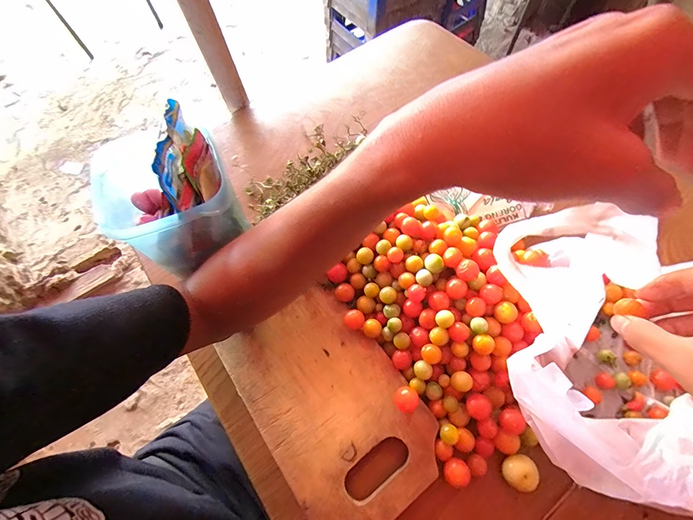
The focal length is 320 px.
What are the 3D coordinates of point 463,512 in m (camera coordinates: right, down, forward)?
(0.099, 0.213, 0.268)

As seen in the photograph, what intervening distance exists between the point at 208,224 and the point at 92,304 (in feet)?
0.308

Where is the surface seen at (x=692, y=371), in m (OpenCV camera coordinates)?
(0.186, 0.060, 0.171)

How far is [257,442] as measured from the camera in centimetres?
29.9

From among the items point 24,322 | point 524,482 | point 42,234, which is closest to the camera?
point 24,322

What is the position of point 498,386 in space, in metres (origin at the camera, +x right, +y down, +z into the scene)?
(0.139, 0.115, 0.289)

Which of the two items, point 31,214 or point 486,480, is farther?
point 31,214

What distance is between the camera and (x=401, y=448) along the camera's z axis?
29.0 cm

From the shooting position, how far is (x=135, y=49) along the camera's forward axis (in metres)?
1.794

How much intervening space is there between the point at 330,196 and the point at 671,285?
240 mm

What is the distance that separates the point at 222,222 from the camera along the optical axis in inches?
10.40

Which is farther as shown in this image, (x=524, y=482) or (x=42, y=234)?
(x=42, y=234)

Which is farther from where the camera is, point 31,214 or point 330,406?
point 31,214

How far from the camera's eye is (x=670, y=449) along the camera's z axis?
0.236m

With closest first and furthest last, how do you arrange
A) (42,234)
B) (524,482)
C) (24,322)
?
(24,322), (524,482), (42,234)

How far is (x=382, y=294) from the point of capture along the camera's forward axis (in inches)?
12.45

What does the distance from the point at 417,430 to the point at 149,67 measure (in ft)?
6.694

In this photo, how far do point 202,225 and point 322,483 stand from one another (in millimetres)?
238

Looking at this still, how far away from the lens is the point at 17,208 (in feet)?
4.329

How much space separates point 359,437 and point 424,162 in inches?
10.13

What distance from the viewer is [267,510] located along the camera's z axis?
278 millimetres

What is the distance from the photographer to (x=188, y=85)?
5.573ft

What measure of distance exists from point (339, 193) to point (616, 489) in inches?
12.36
